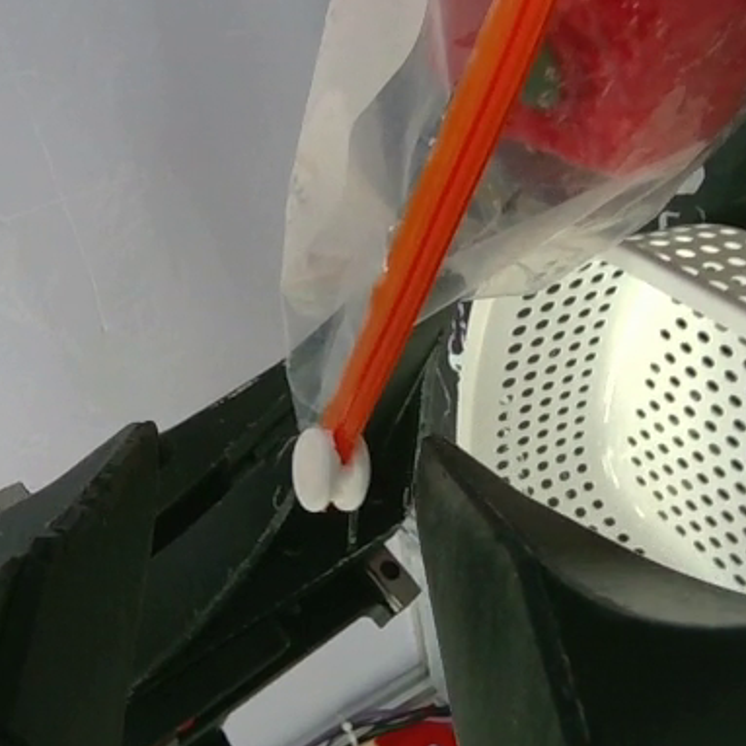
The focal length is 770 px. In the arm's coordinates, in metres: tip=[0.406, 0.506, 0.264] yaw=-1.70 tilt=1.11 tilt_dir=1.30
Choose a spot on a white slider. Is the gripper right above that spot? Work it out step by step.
White slider: pixel (328, 472)
Going straight down, the gripper lands: right of the picture
Gap right in the picture ≈ -0.004 m
Gap up in the picture ≈ -0.018 m
Picture right, in the arm's axes = (cos(yaw), sin(yaw)) = (cos(-1.70), sin(-1.70)) = (-0.129, -0.992)
Picture up, in the arm's axes = (-sin(yaw), cos(yaw)) = (0.992, -0.129)
Move = gap right * picture right + gap up * picture up = -0.004 * (-0.129, -0.992) + (-0.018) * (0.992, -0.129) = (-0.017, 0.006) m
Target = tip + move = (0.406, 0.506) + (-0.017, 0.006) = (0.389, 0.512) m
Length of the move = sqrt((-0.017)^2 + 0.006^2) = 0.018 m
Lined up (within 0.02 m)? 0.018 < 0.02, so yes
